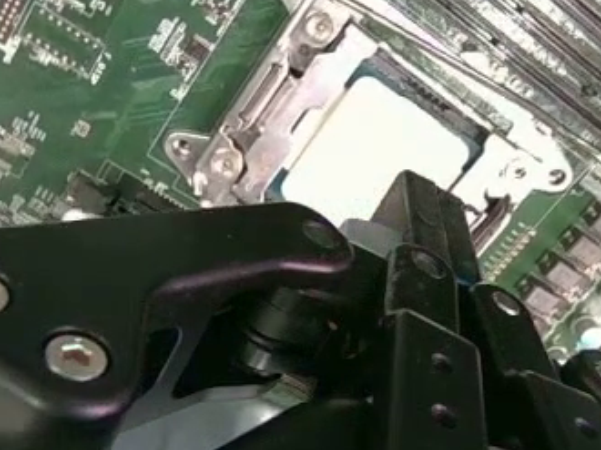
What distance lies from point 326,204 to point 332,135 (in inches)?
0.83

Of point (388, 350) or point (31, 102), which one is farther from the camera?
point (31, 102)

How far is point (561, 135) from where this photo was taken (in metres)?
0.206

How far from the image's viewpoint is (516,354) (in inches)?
4.28

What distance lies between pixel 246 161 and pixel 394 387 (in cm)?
13.2

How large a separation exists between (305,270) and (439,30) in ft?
0.373

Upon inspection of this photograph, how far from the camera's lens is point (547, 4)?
0.190m

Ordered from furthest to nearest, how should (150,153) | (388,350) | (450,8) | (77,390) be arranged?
(150,153) → (450,8) → (388,350) → (77,390)

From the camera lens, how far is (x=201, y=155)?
0.700ft

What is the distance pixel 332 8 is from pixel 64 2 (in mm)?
71

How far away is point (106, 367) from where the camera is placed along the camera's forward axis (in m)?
0.072

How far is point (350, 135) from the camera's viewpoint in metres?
0.201

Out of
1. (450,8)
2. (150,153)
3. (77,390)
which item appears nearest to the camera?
(77,390)

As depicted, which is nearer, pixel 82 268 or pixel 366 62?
pixel 82 268

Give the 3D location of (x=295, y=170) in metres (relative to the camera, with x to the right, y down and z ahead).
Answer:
(-0.001, -0.015, 0.207)

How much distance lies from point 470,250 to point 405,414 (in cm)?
7.0

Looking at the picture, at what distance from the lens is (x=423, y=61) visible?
19.7 cm

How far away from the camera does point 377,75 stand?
0.197m

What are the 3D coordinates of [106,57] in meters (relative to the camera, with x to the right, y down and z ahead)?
(-0.052, -0.045, 0.204)

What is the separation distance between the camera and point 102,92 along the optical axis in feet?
0.682

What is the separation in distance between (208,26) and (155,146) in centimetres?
3.8

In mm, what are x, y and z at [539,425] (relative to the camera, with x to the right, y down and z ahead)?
(31, 26, 89)

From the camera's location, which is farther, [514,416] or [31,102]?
[31,102]
